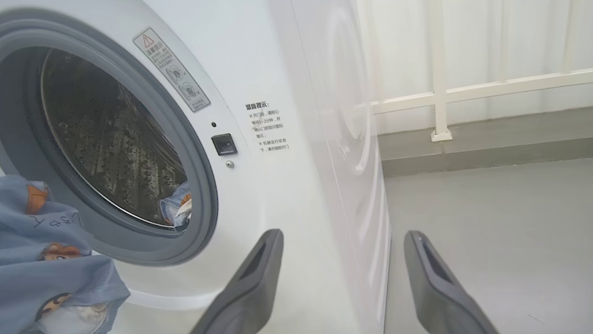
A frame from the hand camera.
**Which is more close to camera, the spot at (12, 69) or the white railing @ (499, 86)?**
The spot at (12, 69)

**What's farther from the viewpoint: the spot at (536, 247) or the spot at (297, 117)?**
The spot at (536, 247)

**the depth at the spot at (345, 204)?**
0.357 m

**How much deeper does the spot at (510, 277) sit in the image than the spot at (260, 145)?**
0.259 m

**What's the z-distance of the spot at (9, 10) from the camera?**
0.321 m

